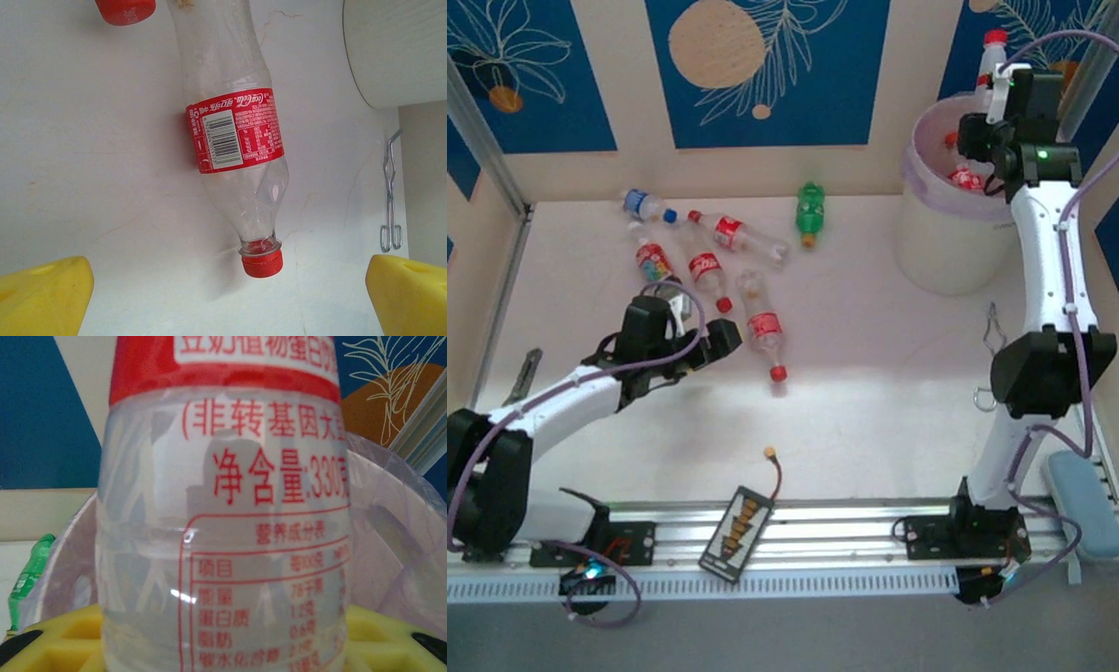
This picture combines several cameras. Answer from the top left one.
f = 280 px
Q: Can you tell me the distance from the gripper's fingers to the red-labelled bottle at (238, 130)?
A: roughly 9.6 cm
